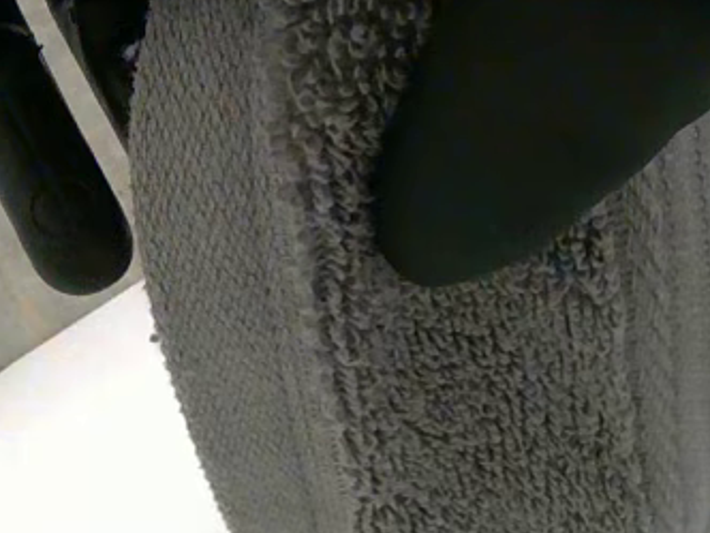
depth from camera for point <107, 489>
Reply in plain English.
Along the camera's viewing axis, point <107, 489> is 16.1 in out.

distance camera point <48, 495>
Reply in plain English.
Relative to the camera, point <48, 495> sits at a depth of 17.1 in.

How far back from the lens is point <18, 412>? Reply in plain English.
The z-distance from the camera to point <18, 412> is 22.2 in.

